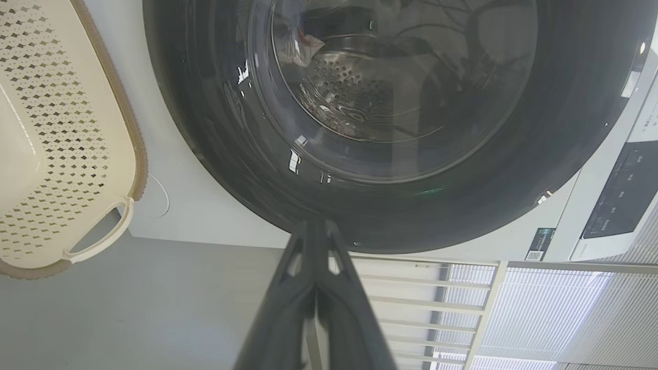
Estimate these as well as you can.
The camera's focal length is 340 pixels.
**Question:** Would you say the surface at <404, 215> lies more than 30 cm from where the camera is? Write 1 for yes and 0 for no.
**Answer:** 1

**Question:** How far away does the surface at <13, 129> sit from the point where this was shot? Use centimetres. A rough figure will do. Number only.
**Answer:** 38

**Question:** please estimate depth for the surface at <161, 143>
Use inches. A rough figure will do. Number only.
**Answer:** 16

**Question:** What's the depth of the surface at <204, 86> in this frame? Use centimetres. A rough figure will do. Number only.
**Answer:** 34

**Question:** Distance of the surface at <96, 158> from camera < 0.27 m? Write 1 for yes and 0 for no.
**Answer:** 0

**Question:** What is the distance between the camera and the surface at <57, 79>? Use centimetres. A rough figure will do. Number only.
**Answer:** 36

